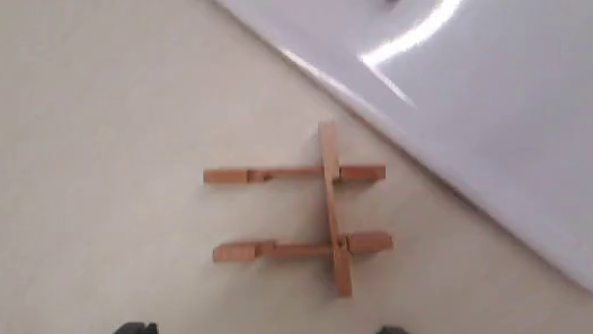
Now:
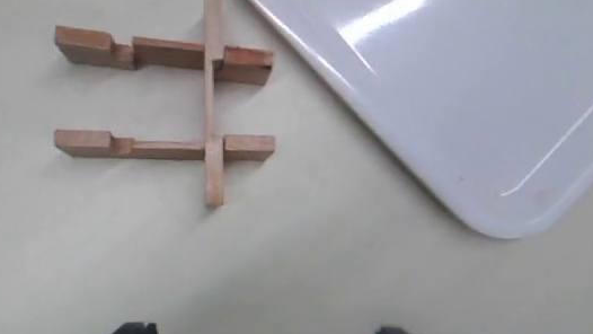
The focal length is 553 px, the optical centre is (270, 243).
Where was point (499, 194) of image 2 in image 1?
out of view
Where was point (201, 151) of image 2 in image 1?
[329, 254]
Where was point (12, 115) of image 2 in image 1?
[174, 233]
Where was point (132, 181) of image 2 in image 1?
[271, 275]
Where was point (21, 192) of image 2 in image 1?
[187, 293]
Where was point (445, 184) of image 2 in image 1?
[560, 252]
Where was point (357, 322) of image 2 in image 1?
out of view
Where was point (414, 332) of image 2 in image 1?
out of view
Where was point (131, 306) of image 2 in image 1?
out of view
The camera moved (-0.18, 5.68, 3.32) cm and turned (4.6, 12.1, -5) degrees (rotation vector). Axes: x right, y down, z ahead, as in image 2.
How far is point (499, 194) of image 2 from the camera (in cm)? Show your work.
Same point in image 1: out of view, so can't triangulate
Estimated depth ≈ 23.1 cm
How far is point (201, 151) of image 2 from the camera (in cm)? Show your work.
Same point in image 1: (329, 254)
Lens distortion: small
Without the rotation = (329, 254) rotated by (-4.6, -12.1, 5) degrees = (209, 299)
Shift in y = 299 − 151 = 148 px
Pixels from centre = 299 − 243 = 56 px
Depth = (focal length × move down − pixels from centre × move ahead) / shift = (553 × 5.68 − 56 × 3.32) / 148 = (3141.04 − 185.92) / 148 = 2955.12 / 148 = 20.0 cm
